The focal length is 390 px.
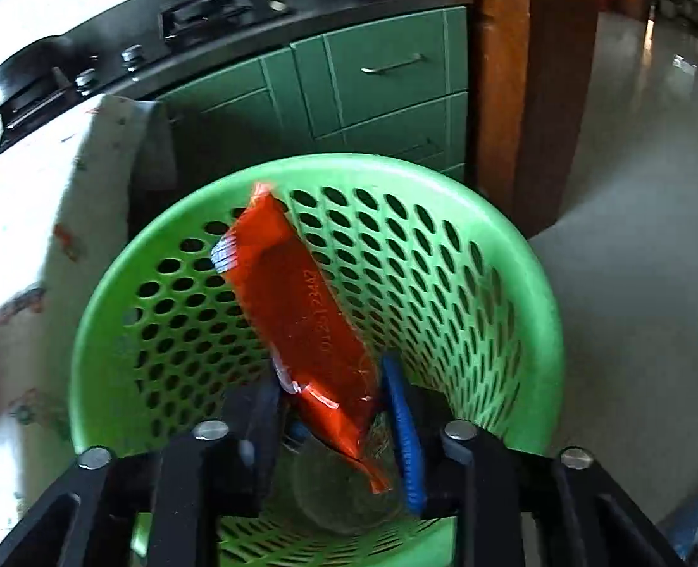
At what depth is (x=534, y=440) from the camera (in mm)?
138

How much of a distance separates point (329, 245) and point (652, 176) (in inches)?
67.19

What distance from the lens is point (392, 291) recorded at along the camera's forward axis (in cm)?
33.4

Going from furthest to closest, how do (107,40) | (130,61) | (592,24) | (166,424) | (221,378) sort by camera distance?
(107,40) → (592,24) → (130,61) → (221,378) → (166,424)

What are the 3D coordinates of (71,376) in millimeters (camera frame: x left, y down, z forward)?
(161, 57, 181)

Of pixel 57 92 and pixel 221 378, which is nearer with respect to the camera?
pixel 221 378

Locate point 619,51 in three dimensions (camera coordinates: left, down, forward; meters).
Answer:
(-2.222, -1.809, 2.156)

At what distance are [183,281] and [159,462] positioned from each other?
229mm

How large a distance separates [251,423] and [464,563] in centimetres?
5.6

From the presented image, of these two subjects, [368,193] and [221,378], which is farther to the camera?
[221,378]

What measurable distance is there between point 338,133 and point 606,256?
954 millimetres

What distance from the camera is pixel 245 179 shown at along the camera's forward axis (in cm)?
27.0

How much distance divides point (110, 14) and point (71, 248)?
3.075ft

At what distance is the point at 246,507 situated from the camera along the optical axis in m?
0.065

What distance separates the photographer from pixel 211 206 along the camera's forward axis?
270 mm

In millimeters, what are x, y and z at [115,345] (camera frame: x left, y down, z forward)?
(151, 42, 220)

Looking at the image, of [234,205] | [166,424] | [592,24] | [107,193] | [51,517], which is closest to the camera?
[51,517]

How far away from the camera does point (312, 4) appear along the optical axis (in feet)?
2.058

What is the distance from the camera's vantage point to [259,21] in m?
0.598

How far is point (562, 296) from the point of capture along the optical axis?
1.020 metres

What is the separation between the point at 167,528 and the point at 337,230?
0.268 meters

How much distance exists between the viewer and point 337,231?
31.0cm

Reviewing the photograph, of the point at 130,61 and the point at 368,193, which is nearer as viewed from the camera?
the point at 368,193
